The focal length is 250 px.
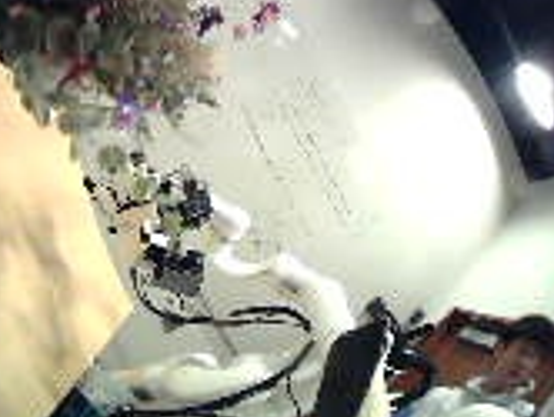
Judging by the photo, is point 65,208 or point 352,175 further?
point 352,175

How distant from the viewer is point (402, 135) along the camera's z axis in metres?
1.619

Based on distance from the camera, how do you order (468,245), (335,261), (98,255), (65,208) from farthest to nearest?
(468,245), (335,261), (98,255), (65,208)

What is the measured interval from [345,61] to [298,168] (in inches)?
32.81

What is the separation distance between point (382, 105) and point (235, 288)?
1.452 m

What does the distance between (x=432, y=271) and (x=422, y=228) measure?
33.7 centimetres

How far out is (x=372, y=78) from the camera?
5.109ft

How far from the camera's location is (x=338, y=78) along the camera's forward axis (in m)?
1.501

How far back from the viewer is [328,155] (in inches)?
59.01

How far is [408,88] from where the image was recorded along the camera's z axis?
64.17 inches

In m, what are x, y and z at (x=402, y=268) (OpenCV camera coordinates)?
(0.779, 0.443, 1.645)

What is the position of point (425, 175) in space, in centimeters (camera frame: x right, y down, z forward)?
(103.1, -15.1, 166.9)

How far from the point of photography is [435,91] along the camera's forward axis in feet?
5.542

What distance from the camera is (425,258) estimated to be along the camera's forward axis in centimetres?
168.7

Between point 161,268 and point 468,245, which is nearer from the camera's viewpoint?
point 161,268

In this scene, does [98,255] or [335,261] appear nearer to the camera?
[98,255]

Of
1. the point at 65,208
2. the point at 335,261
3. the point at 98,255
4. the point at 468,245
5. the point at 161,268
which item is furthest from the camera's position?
the point at 468,245

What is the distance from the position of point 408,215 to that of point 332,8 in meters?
1.618

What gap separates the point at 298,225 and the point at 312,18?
1.418 metres

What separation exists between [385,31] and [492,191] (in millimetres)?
1661

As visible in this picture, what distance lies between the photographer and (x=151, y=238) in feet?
1.179

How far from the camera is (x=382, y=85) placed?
5.179ft

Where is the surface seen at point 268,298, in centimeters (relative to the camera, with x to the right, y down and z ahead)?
(-4.2, 49.7, 146.0)
